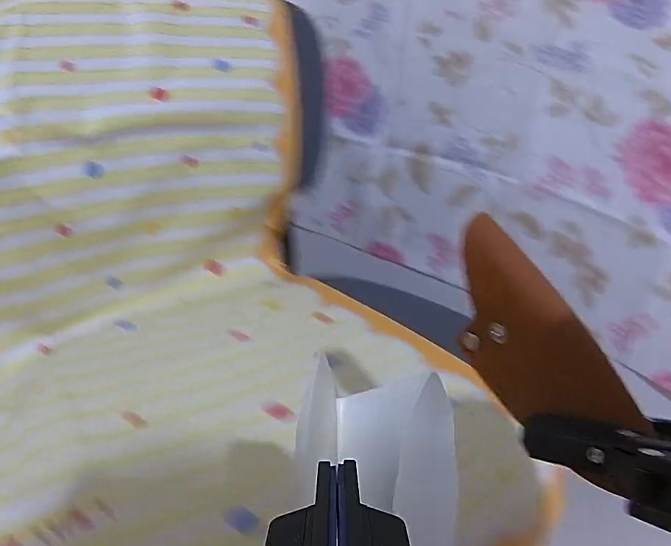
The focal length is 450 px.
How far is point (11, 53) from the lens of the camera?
28.8 centimetres

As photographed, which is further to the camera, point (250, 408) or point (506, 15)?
point (506, 15)

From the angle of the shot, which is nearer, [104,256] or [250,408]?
[250,408]

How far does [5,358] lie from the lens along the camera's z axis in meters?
0.328

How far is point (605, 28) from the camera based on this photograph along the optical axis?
0.446m

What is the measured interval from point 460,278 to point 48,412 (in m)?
0.573

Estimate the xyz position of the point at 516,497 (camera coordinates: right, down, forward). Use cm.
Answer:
(11.6, 13.6, 24.4)

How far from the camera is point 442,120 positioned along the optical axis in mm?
631

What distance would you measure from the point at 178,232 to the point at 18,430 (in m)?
0.263

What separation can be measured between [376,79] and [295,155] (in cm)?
27.3

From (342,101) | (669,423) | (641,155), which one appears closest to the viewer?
(669,423)

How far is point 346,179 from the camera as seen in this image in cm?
76.7

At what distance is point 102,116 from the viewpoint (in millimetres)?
360

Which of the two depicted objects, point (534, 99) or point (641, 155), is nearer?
point (641, 155)

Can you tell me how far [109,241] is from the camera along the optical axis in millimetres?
398

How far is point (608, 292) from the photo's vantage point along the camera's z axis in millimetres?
525

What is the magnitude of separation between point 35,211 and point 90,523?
10.92 inches

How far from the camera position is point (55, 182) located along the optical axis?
341 millimetres

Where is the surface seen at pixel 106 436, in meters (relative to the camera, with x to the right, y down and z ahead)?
(-0.142, 0.095, 0.240)

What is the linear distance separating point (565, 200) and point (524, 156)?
8.1 centimetres

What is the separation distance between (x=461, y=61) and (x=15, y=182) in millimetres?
568

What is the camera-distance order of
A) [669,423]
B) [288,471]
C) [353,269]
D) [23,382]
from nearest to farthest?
1. [669,423]
2. [288,471]
3. [23,382]
4. [353,269]

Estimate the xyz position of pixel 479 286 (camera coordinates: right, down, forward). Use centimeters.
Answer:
(6.1, 0.4, 18.6)
